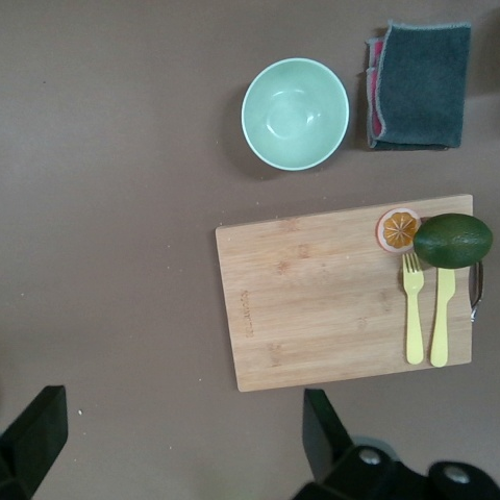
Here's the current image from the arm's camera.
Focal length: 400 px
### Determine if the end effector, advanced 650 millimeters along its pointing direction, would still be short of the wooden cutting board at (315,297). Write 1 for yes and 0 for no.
0

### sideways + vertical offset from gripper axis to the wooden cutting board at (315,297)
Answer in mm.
148 right and 44 down

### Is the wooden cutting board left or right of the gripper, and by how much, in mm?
148 right

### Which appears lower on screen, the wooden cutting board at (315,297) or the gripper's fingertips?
the gripper's fingertips

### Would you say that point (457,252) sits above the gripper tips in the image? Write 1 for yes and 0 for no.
1

